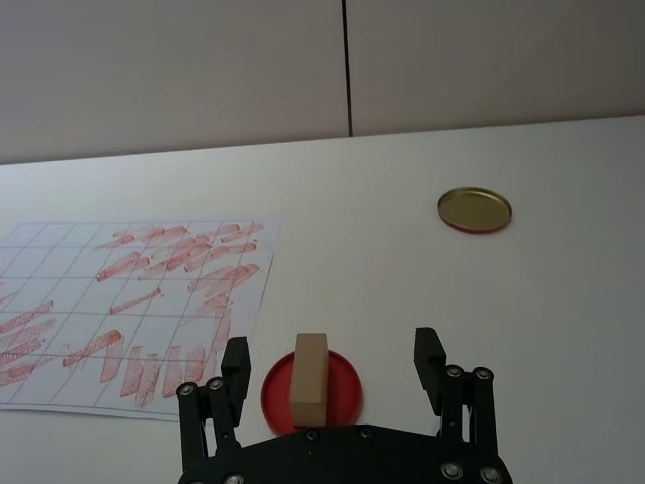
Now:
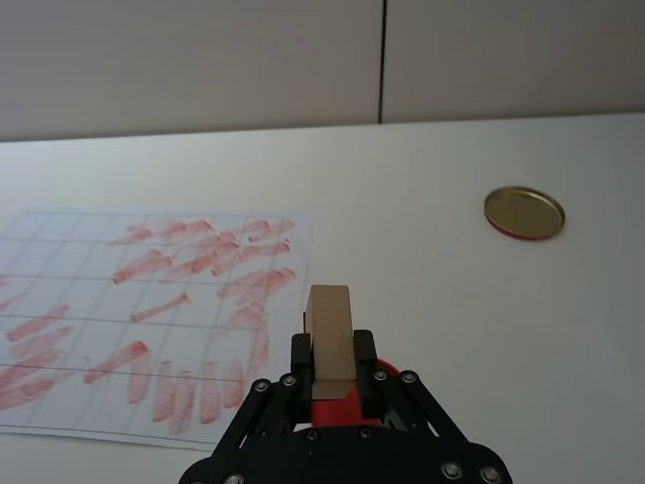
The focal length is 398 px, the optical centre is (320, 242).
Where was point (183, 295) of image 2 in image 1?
[158, 290]
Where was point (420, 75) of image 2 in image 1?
[382, 91]
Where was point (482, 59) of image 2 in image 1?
[437, 75]
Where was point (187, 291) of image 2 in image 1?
[161, 286]
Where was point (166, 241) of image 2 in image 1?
[146, 244]
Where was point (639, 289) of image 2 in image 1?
[575, 274]
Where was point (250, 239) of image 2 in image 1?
[222, 240]
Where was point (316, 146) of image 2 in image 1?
[289, 158]
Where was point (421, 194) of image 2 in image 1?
[382, 196]
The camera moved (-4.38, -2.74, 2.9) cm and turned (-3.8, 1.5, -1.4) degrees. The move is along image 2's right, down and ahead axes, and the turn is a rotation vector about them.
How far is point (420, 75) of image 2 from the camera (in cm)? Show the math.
Same point in image 1: (382, 91)
Lens distortion: small
Corrected for the turn = (382, 91) rotated by (3.8, -1.5, 1.4) degrees = (377, 62)
Shift in x = 377 − 420 = -43 px
Pixels from centre = 377 − 320 = 57 px
Depth = (focal length × move right − pixels from centre × move ahead) / shift = (398 × (-4.38) − 57 × 2.9) / (-43) = (-1743.24 − 165.3) / (-43) = -1908.54 / (-43) = 44.4 cm
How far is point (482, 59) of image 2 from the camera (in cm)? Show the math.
Same point in image 1: (437, 75)
Lens distortion: small
Corrected for the turn = (437, 75) rotated by (3.8, -1.5, 1.4) degrees = (434, 47)
Shift in x = 434 − 482 = -48 px
Pixels from centre = 434 − 320 = 114 px
Depth = (focal length × move right − pixels from centre × move ahead) / shift = (398 × (-4.38) − 114 × 2.9) / (-48) = (-1743.24 − 330.6) / (-48) = -2073.84 / (-48) = 43.2 cm
